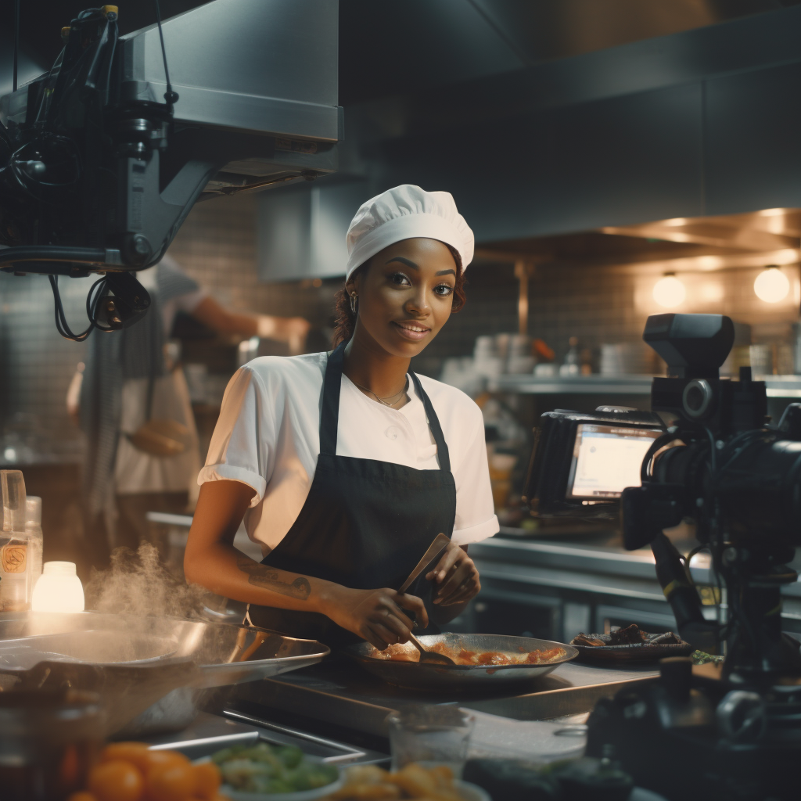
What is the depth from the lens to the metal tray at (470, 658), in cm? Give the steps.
Edges: (346, 654), (577, 654)
True size parallel to the image plane ~ 30.2 cm
Size in the image = 577 - 346 = 231 px
Focal length ~ 1000 px
Depth = focal length * true size / size in the image = 1000 * 30.2 / 231 = 130.7 cm
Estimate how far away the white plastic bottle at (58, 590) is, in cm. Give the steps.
Edges: (32, 595), (84, 595)
True size parallel to the image plane ~ 8.6 cm
Size in the image = 84 - 32 = 52 px
Depth = focal length * true size / size in the image = 1000 * 8.6 / 52 = 165.4 cm
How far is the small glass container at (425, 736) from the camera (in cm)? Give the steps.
Edges: (387, 721), (474, 721)
True size parallel to the image plane ~ 8.5 cm
Size in the image = 474 - 387 = 87 px
Depth = focal length * true size / size in the image = 1000 * 8.5 / 87 = 97.7 cm
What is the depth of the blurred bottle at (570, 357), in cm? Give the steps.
Edges: (571, 336), (571, 377)
True size parallel to the image plane ~ 17.2 cm
Size in the image = 377 - 336 = 41 px
Depth = focal length * true size / size in the image = 1000 * 17.2 / 41 = 419.5 cm
